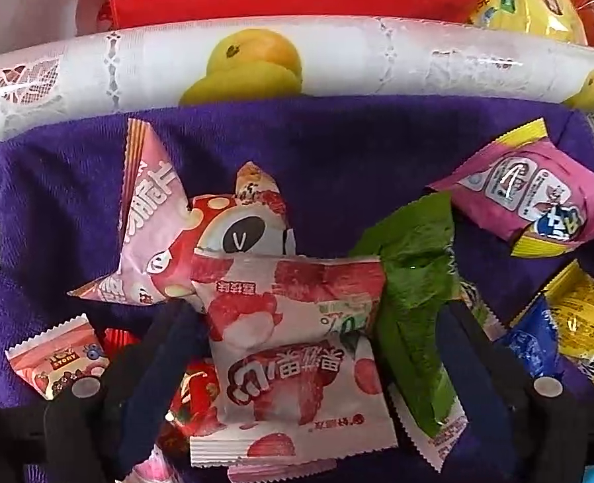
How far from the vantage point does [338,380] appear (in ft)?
0.436

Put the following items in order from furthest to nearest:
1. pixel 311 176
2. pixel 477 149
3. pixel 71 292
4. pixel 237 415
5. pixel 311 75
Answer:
1. pixel 477 149
2. pixel 311 176
3. pixel 311 75
4. pixel 71 292
5. pixel 237 415

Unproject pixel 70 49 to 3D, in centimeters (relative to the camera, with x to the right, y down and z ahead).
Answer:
(-9.5, -7.6, 13.5)

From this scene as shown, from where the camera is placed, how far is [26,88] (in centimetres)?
13.1

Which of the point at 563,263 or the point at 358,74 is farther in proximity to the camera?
the point at 563,263

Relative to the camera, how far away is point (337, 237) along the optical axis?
0.196m

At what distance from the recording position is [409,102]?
7.69 inches

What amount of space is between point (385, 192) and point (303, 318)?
0.103 meters

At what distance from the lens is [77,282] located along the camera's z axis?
155 mm

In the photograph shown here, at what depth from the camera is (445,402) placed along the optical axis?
5.39 inches

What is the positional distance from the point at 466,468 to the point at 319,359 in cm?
11.0

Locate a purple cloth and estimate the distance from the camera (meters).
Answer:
[73, 202], 0.161 meters

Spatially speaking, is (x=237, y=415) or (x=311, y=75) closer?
(x=237, y=415)

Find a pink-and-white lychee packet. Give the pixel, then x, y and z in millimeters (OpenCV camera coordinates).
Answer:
[291, 376], at (-2, 44, 127)

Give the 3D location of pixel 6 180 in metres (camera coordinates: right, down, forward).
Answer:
(-0.120, -0.022, 0.135)

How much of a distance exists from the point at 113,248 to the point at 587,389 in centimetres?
27.1

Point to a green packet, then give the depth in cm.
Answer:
(410,296), 13.9 cm

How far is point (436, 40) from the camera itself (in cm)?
17.7

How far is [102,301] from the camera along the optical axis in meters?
0.147

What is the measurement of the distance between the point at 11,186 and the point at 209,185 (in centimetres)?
9.1
